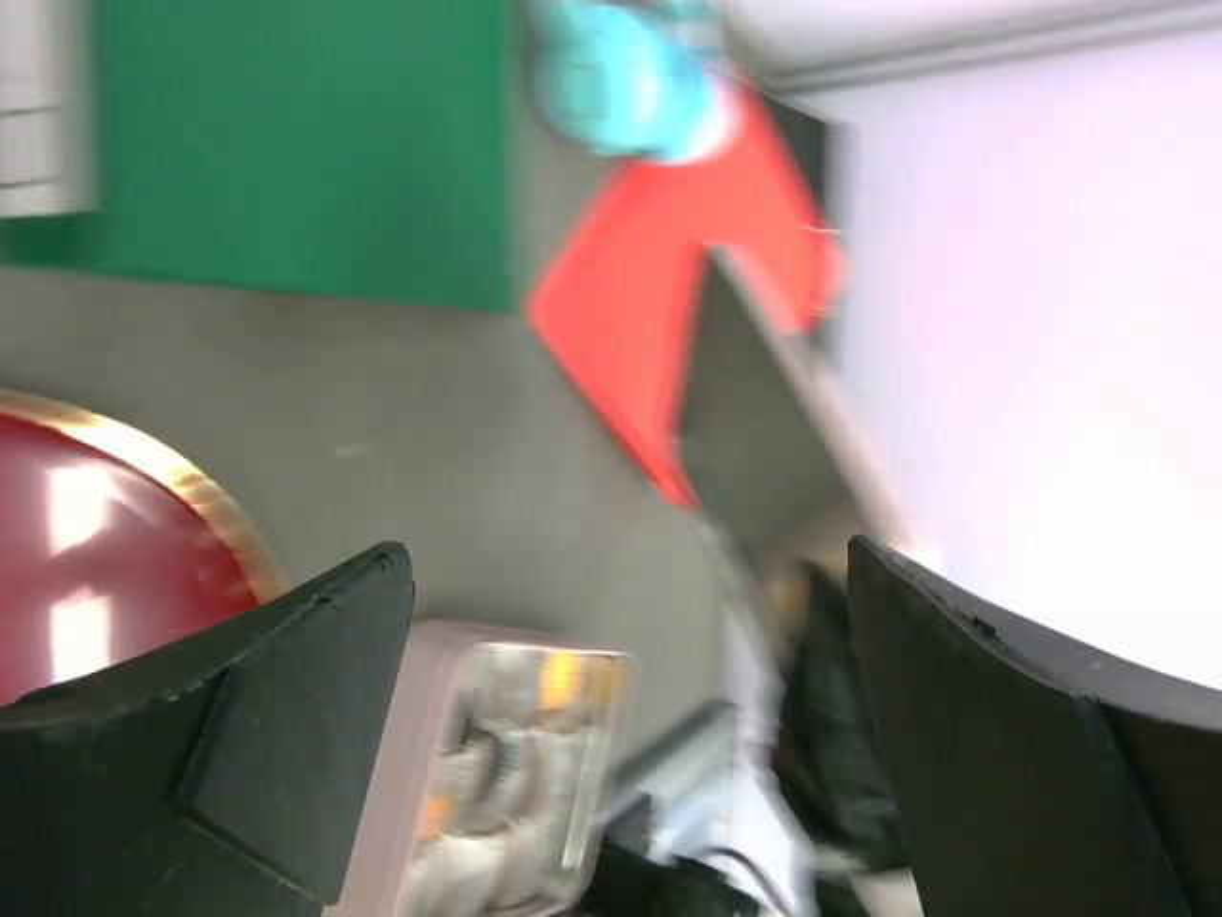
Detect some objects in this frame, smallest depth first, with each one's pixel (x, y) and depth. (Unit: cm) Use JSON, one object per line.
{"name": "red plate with gold rim", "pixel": [115, 549], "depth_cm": 30.6}
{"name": "green mat", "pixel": [346, 148], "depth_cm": 33.3}
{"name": "light blue toy", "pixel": [610, 79], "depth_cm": 47.0}
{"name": "red sheet", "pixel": [617, 304], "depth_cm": 58.6}

